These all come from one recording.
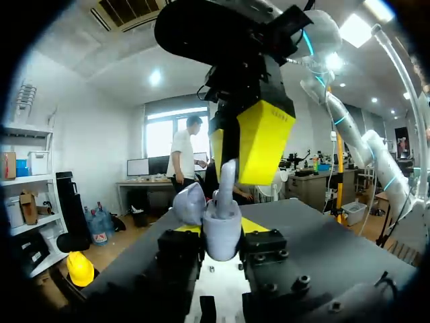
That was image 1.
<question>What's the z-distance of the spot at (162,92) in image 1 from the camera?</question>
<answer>2.58 metres</answer>
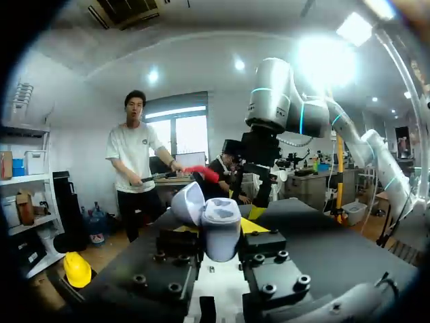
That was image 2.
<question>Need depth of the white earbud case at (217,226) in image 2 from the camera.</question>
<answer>0.08 metres</answer>
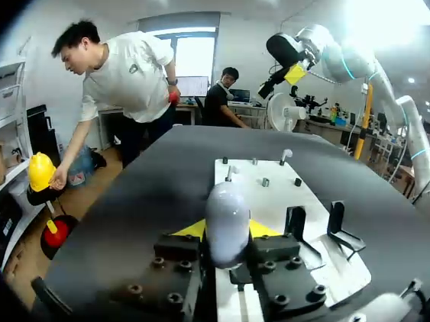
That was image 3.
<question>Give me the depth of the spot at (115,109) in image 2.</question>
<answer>2.35 metres</answer>
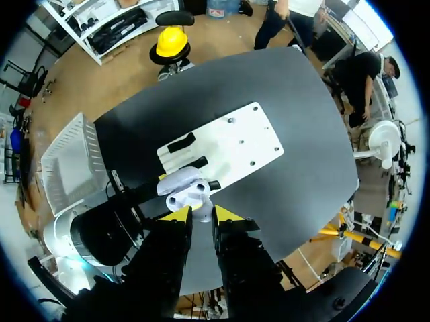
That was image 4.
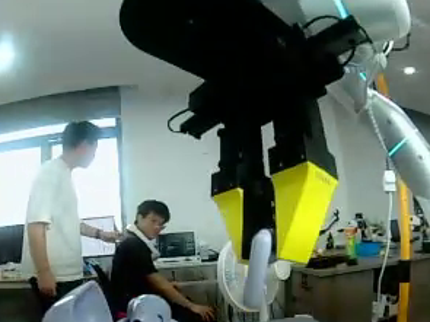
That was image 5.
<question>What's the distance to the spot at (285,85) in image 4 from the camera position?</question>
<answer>0.37 metres</answer>
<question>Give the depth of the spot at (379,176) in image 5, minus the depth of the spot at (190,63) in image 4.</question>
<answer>1.98 metres</answer>
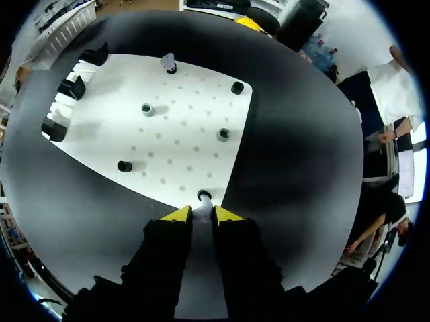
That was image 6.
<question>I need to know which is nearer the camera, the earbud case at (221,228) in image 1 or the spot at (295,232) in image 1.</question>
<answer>the earbud case at (221,228) in image 1</answer>
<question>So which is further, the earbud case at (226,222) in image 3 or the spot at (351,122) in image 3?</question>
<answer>the spot at (351,122) in image 3</answer>
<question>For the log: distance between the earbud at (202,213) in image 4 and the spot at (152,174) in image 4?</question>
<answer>0.27 metres</answer>
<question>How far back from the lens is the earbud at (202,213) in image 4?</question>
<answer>0.11 metres</answer>
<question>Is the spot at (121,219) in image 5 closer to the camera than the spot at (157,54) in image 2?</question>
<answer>no</answer>
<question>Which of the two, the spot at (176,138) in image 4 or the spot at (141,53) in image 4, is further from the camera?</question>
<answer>the spot at (141,53) in image 4</answer>
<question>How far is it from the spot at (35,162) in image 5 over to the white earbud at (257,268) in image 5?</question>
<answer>3.30 metres</answer>
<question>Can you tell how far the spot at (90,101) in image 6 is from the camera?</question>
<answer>0.13 metres</answer>
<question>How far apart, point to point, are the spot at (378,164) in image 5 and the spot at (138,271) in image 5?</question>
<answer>2.85 metres</answer>
